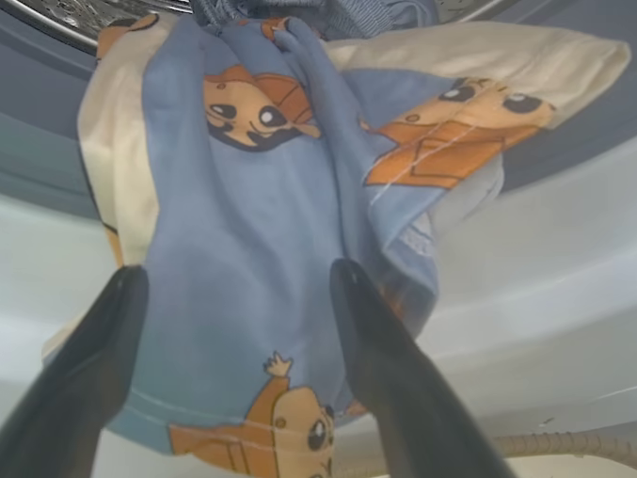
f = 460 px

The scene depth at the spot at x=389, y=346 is 8.1 cm.
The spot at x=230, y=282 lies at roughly 10.8 cm from the camera.
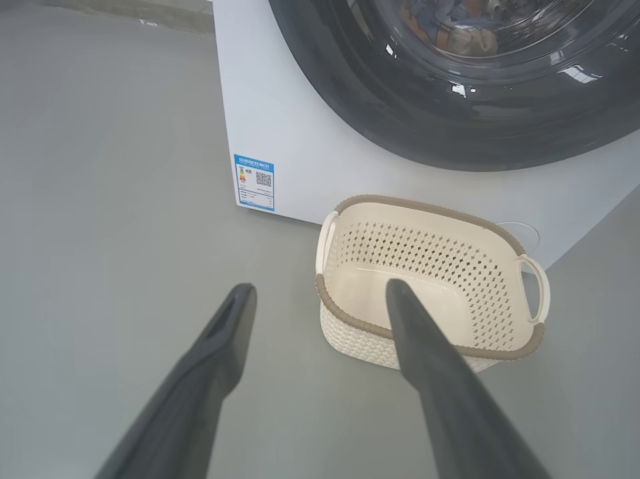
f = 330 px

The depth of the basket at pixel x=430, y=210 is 47.4 cm.
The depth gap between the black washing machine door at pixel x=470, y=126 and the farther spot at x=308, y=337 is 10.6 cm.
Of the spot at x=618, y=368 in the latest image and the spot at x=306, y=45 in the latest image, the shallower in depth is the spot at x=306, y=45 in the latest image.
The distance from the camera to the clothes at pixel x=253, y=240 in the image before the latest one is 11.1 cm.
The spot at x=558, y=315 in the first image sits 22.3 cm from the camera.
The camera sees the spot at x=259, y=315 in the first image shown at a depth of 10.8 cm.
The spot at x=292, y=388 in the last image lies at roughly 40.6 cm from the camera.
